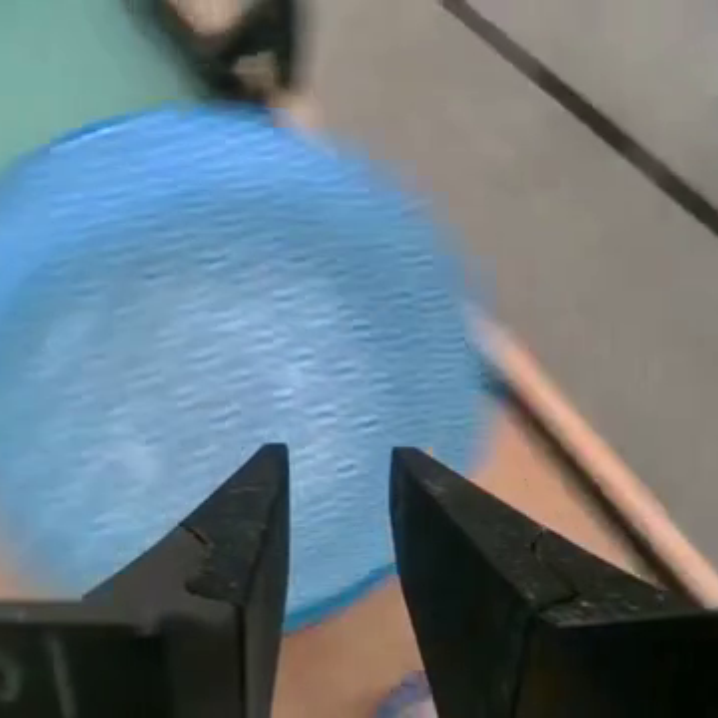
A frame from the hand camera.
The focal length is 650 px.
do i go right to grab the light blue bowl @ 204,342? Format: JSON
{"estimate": false}

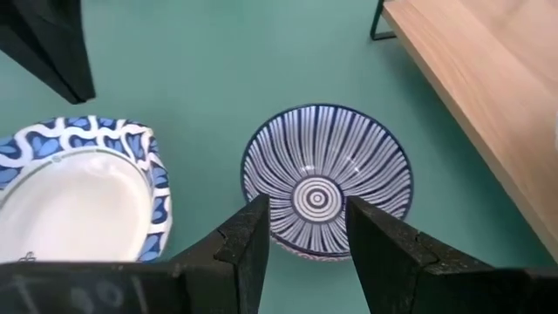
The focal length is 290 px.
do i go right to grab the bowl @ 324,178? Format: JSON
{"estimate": true}

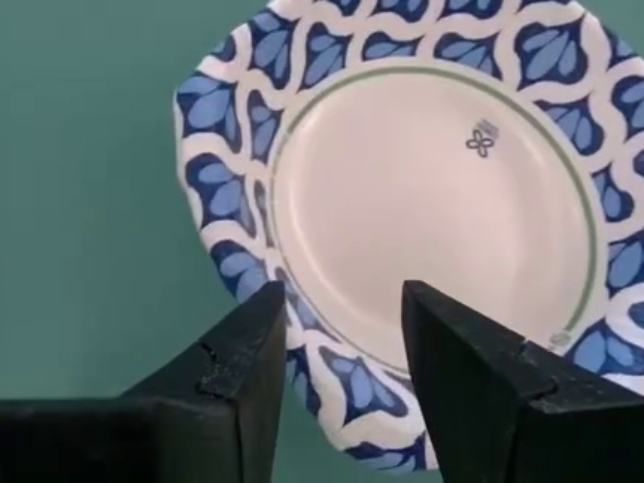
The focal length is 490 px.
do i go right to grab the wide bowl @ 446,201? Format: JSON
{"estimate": true}

